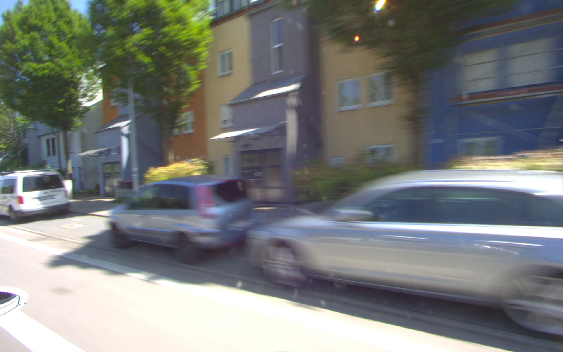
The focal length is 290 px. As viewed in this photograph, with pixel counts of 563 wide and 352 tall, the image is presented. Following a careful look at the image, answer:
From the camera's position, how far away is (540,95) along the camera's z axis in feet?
27.9

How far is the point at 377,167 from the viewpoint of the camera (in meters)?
7.55

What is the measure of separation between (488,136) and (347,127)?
15.8 feet

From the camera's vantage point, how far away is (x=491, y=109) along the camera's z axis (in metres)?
9.32

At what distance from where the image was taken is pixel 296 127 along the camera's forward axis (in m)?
10.9

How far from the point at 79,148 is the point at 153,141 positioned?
979cm

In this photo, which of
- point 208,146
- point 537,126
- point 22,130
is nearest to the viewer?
point 537,126

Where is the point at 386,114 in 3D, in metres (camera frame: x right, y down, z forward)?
(4.00, -2.48, 11.07)

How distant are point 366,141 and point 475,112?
370 centimetres

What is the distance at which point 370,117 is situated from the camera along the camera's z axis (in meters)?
11.4

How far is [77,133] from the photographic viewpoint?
23460 mm

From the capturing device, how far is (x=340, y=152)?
12154 millimetres

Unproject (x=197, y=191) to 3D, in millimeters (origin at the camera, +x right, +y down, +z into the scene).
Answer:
(-1514, 175, 5179)

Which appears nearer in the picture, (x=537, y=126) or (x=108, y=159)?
(x=537, y=126)

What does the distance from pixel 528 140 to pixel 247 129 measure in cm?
925

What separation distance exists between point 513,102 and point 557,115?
1190mm

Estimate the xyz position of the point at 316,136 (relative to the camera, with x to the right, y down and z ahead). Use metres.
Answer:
(1.45, -1.80, 12.05)

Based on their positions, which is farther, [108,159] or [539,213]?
[108,159]

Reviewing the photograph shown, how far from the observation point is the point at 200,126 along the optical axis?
657 inches

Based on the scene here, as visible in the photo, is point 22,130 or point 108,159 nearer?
point 108,159

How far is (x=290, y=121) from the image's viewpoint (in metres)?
10.5

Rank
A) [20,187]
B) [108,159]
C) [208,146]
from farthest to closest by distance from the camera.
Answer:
[108,159] > [208,146] > [20,187]

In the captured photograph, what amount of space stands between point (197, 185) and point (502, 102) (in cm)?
945
